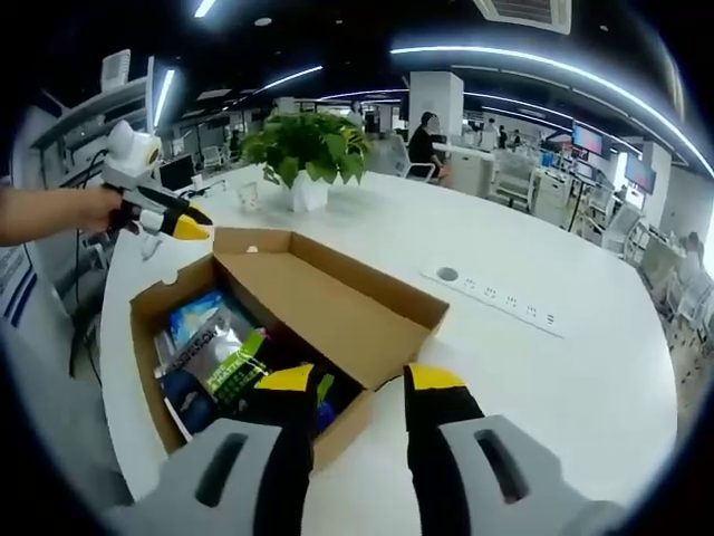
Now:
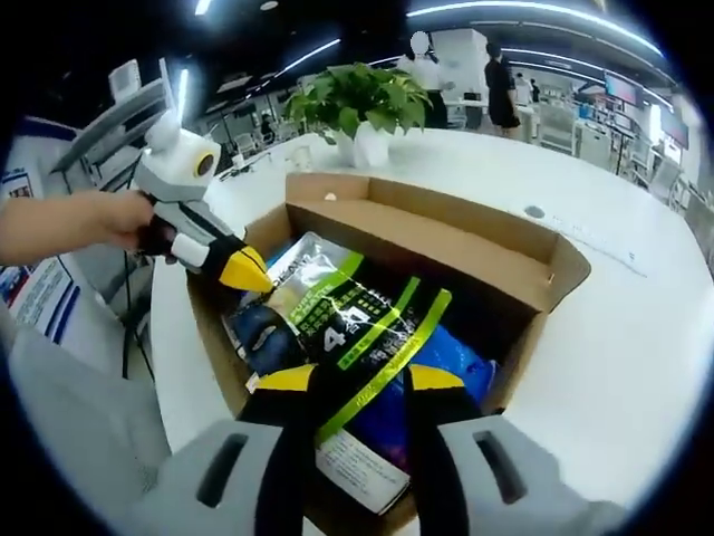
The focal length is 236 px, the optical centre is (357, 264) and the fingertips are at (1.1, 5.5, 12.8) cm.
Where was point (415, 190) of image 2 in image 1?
[327, 250]
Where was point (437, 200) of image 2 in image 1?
[343, 262]
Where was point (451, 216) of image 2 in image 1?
[351, 279]
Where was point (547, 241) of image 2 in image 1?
[434, 311]
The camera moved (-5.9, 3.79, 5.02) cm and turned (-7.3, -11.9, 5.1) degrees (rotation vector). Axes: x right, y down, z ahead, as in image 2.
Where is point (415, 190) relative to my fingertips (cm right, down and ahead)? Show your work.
Match in image 1: (327, 250)
Lens distortion: too large to triangulate
Estimated depth ≈ 31.2 cm
Right of the camera ≈ 8.1 cm
Down from the camera ≈ -10.4 cm
From the fingertips = (right, down, depth) - fingertips = (8.1, -10.4, 31.2) - (1.1, 5.5, 12.8) = (7.0, -15.9, 18.4) cm
Between the fingers? no
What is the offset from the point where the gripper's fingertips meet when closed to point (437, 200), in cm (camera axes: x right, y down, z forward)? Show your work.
Match in image 1: (343, 262)
Lens distortion: too large to triangulate
Estimated depth ≈ 29.2 cm
Right of the camera ≈ 10.6 cm
Down from the camera ≈ -8.5 cm
From the fingertips = (right, down, depth) - fingertips = (10.6, -8.5, 29.2) - (1.1, 5.5, 12.8) = (9.5, -14.0, 16.4) cm
Between the fingers? no
